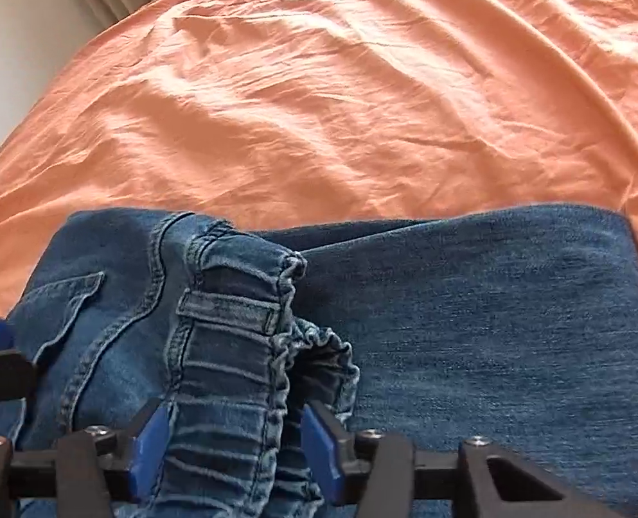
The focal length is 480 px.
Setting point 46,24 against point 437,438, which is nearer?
point 437,438

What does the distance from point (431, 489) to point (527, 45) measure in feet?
1.213

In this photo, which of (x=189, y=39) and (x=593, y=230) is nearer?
(x=593, y=230)

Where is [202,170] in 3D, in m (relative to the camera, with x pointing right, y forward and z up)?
(-0.098, 0.397, 0.077)

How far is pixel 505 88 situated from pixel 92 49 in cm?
77.4

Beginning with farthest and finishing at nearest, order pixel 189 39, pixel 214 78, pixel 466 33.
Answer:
pixel 189 39
pixel 214 78
pixel 466 33

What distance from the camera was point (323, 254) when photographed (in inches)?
10.17

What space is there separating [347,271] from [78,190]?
33.3cm

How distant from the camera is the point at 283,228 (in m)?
0.308

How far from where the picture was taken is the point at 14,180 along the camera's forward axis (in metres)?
0.517

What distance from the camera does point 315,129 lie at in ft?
1.244

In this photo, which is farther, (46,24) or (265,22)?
(46,24)

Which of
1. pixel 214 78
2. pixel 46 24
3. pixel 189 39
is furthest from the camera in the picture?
pixel 46 24

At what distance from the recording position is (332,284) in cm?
25.0

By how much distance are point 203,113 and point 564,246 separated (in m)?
0.349

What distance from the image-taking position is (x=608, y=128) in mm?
266

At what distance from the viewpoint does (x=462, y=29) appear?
39.8 cm

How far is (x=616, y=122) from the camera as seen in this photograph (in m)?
0.259

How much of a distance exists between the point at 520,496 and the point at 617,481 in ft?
0.424

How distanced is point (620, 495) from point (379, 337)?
139mm

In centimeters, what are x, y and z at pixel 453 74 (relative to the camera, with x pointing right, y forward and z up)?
(11.3, 36.0, 15.0)

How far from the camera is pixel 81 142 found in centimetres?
51.3

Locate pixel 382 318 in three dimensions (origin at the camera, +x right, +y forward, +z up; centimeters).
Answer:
(3.2, 23.6, -2.9)
